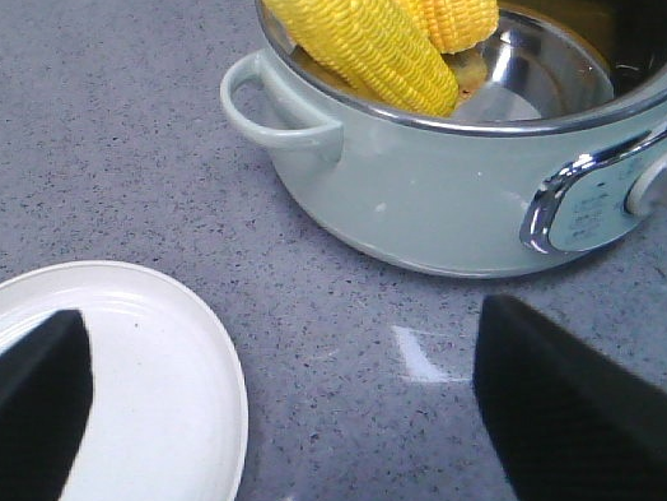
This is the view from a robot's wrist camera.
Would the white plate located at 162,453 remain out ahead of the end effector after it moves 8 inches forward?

Nope.

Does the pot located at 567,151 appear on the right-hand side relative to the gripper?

Yep.

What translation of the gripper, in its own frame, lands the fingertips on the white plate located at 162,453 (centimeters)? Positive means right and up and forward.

[-5.9, -17.0, 14.6]

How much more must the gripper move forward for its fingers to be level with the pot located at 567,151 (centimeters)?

15.6

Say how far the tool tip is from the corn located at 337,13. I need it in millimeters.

202

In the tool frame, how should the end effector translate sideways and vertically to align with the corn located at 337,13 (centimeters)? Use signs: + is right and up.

[2.7, 3.8]

